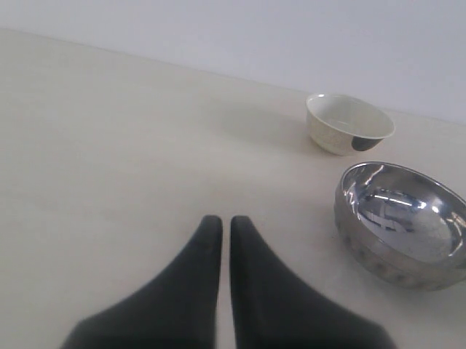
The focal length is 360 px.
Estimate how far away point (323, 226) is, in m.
0.38
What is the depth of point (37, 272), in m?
0.29
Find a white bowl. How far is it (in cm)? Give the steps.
Pixel: (342, 134)
Endpoints: (307, 124), (393, 124)
Size in the image = 393 - 307 = 86 px
Physical size ≈ 11.6 cm
Distance = focal length × physical size / size in the image = 360 × 11.6 / 86 = 48.6 cm
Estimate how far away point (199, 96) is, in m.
0.58
